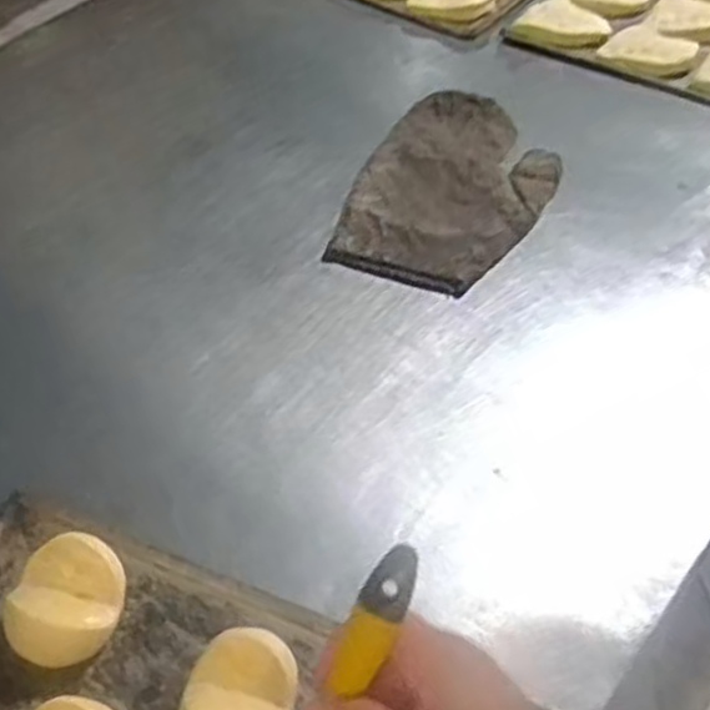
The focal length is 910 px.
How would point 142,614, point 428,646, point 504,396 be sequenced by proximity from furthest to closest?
point 504,396 > point 142,614 > point 428,646

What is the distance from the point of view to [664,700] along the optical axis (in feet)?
4.769

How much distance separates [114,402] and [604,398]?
409mm

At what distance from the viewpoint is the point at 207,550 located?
659mm

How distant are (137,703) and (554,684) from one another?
0.276 metres

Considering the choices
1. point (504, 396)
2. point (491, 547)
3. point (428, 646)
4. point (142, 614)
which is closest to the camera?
point (428, 646)

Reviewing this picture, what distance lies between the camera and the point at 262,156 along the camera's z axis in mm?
980

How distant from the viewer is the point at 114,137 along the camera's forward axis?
1.002 metres

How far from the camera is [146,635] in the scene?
23.80 inches

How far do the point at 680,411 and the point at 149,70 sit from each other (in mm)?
713

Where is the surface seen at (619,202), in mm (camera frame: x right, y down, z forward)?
(245, -140, 928)

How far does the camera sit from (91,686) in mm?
573

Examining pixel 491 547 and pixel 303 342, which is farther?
pixel 303 342

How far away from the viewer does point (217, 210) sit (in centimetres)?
92.7

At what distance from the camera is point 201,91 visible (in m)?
1.064

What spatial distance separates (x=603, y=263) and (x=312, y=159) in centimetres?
30.8

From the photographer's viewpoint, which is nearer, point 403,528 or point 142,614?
point 142,614

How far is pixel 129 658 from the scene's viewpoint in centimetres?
59.2

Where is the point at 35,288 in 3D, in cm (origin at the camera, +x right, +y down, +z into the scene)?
(-30.0, -6.2, 83.6)

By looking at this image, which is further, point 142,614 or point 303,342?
point 303,342

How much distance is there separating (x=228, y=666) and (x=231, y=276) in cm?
40.9

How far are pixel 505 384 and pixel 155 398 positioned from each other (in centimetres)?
29.8

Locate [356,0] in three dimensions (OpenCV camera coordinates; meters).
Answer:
(-0.005, -0.460, 1.268)
